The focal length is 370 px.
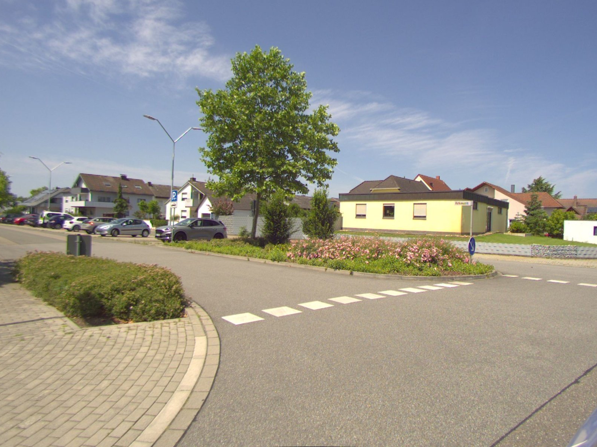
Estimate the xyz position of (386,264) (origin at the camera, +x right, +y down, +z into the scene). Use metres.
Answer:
(2.72, 1.20, 11.31)

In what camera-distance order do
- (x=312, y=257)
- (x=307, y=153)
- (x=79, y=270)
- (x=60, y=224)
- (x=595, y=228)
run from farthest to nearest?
1. (x=60, y=224)
2. (x=595, y=228)
3. (x=307, y=153)
4. (x=312, y=257)
5. (x=79, y=270)

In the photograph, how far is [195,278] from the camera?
9.42 m

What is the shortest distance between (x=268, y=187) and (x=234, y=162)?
83.4 inches

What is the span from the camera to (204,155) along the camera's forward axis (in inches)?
791

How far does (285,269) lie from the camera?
12.0 metres

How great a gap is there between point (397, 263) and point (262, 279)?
437cm

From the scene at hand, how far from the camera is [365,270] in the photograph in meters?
11.1

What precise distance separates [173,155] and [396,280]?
21.0 meters

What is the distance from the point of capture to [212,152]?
740 inches

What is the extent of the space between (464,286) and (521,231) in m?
27.8

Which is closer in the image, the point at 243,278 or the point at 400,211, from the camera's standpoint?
the point at 243,278

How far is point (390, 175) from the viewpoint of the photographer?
2046 inches

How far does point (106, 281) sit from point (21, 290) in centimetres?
266

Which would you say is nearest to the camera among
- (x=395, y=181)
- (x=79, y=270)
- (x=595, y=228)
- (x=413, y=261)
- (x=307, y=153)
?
(x=79, y=270)

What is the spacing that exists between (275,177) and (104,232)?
16.2 metres

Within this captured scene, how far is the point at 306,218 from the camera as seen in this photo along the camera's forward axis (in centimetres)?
1673

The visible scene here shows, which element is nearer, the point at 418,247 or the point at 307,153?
the point at 418,247

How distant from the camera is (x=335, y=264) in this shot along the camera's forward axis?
11713 mm

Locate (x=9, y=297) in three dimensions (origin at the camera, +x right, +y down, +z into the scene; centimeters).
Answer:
(-498, 124, 665)

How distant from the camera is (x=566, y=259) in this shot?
18.7m

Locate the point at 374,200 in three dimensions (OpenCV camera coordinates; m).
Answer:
(7.07, -2.05, 33.91)

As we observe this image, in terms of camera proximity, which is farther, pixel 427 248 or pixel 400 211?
pixel 400 211
